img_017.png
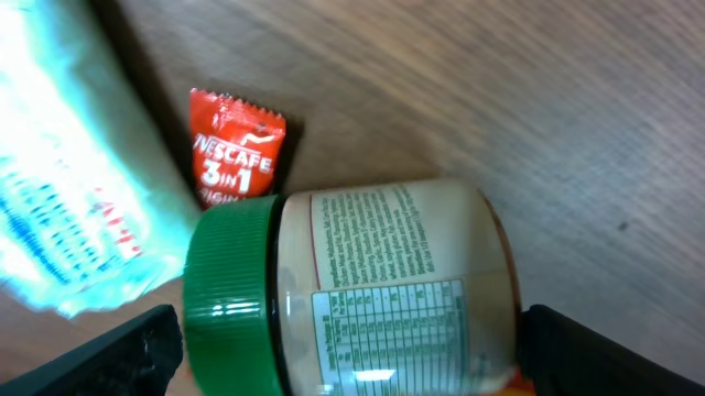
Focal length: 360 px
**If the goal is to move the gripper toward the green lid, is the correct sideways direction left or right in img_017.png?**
Left

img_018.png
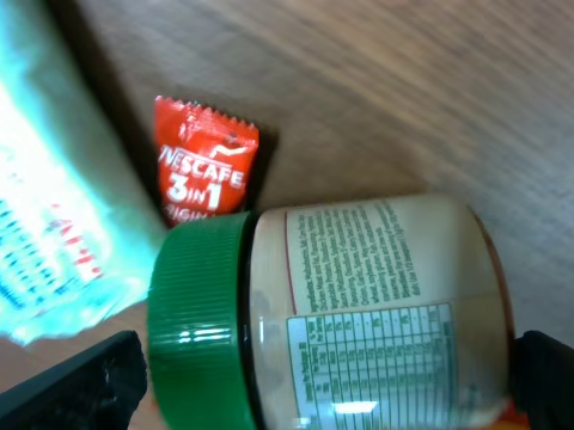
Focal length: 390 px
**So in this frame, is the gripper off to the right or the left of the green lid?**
Right

